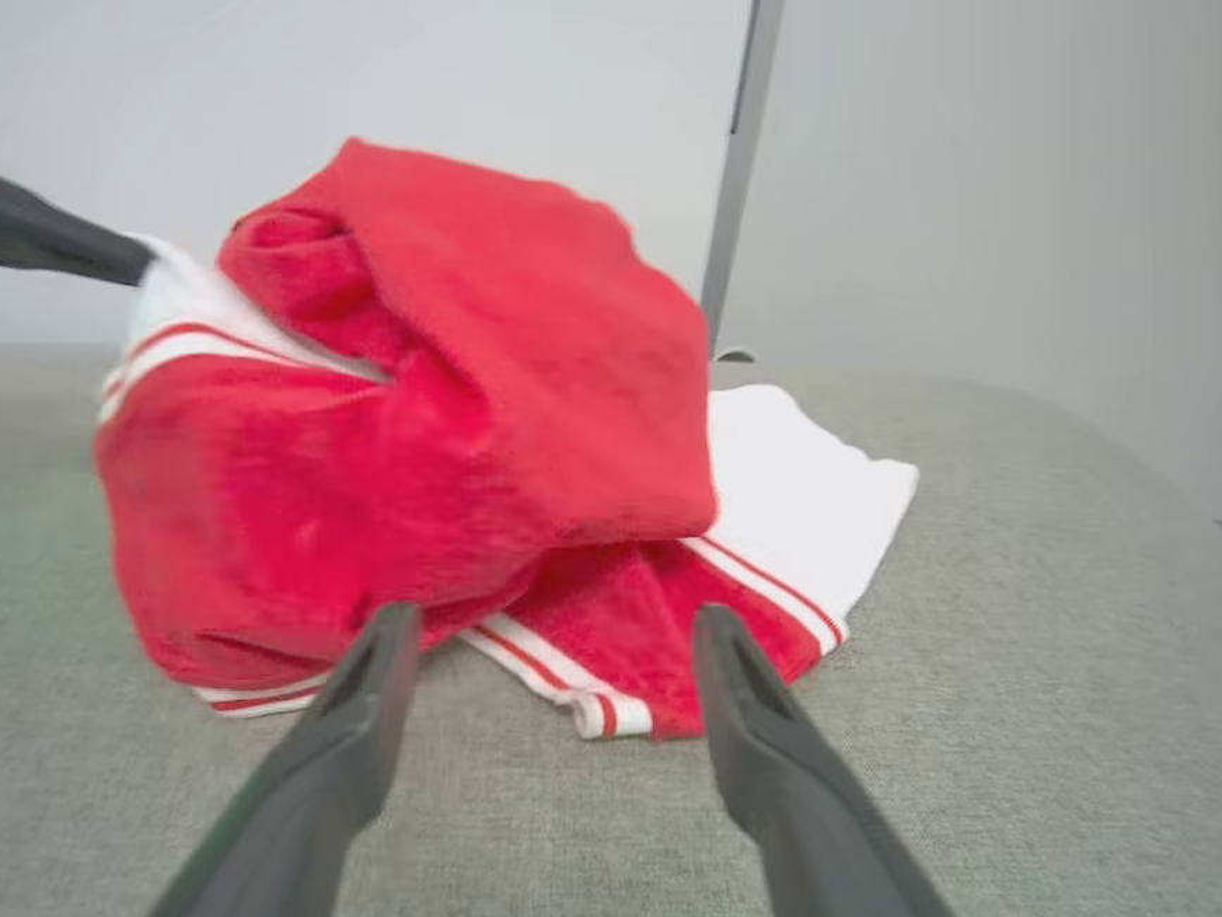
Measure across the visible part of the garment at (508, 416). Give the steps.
Actual span: about 14.4 cm
Edges: (495, 660), (522, 179)
Span in pixels = sqrt((522 - 495)^2 + (660 - 179)^2) = 482 px
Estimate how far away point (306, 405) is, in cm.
16.2
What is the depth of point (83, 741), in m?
0.184
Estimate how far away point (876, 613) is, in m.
0.244
